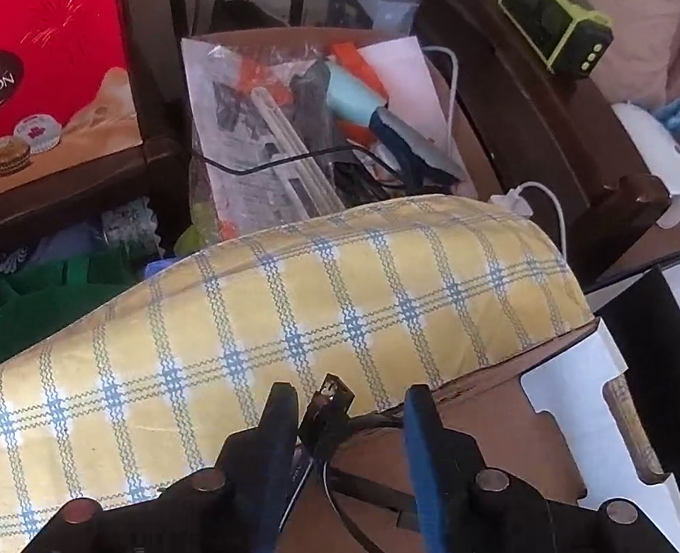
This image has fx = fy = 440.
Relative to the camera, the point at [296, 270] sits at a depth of 0.213 meters.
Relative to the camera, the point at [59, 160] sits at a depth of 0.414 meters.
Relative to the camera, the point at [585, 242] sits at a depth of 0.398 meters.
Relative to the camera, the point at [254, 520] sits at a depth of 0.069 meters.
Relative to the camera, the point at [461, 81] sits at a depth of 0.550 meters.
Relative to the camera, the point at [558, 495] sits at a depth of 0.181 meters.
